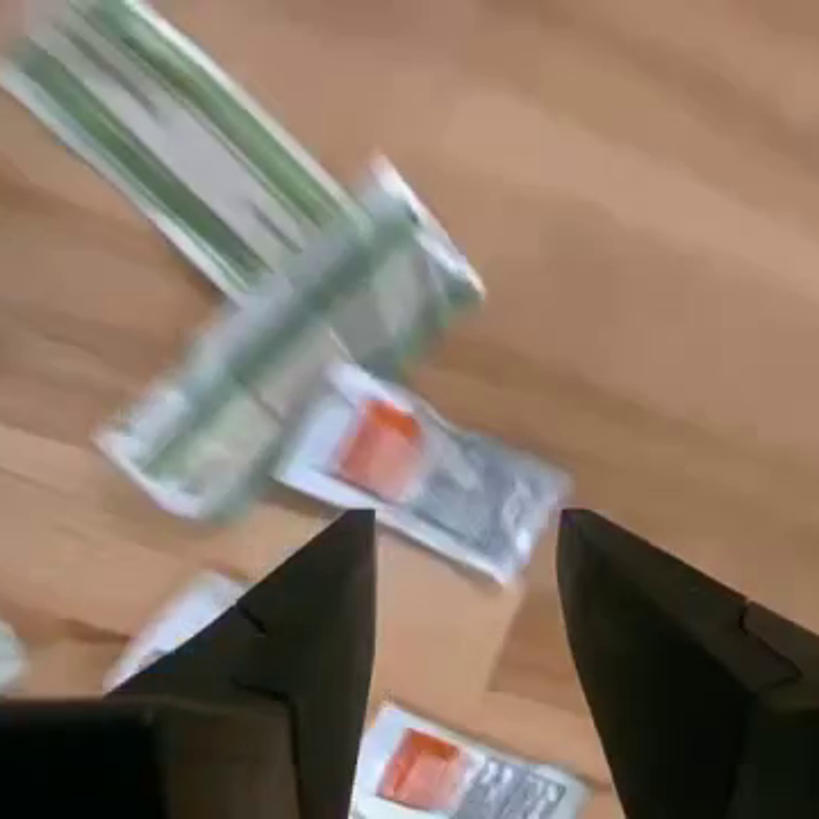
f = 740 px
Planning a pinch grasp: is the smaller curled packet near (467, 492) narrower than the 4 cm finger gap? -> Yes.
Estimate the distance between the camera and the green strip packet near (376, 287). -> 16.7 cm.
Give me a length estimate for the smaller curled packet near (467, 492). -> 6.5 cm.
